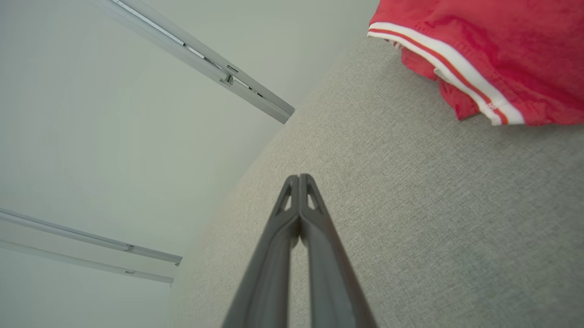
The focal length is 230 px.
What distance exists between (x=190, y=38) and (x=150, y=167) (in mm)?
507

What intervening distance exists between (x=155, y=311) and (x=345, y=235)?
124.5 centimetres

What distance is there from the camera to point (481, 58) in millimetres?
139

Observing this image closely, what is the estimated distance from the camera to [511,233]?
0.129 meters

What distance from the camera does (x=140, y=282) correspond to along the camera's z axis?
3.572 feet

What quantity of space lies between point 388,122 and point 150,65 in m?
0.707

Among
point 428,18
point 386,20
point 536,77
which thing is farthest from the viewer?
point 386,20

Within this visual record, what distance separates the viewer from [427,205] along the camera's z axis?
17.2 cm

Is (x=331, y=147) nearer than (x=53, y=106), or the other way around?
(x=331, y=147)

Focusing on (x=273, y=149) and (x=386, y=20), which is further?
(x=273, y=149)

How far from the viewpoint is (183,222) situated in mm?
1070

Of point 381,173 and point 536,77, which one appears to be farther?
point 381,173

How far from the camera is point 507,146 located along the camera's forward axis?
5.74 inches

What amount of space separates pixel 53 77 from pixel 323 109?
0.813m

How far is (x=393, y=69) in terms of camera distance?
0.266 metres

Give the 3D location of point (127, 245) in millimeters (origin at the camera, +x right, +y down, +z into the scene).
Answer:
(-826, 418, 1123)

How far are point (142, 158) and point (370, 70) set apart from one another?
2.803ft

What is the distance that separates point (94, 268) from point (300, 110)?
1239mm

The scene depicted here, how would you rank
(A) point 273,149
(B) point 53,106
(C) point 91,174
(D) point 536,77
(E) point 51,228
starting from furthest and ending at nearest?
(E) point 51,228 → (C) point 91,174 → (B) point 53,106 → (A) point 273,149 → (D) point 536,77

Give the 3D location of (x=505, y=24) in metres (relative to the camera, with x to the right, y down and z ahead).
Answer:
(0.126, -0.081, 0.125)

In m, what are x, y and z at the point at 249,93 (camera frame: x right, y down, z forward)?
(-0.135, -0.229, 0.741)

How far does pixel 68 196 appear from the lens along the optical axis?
89.9 cm

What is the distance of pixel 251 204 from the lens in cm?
41.1
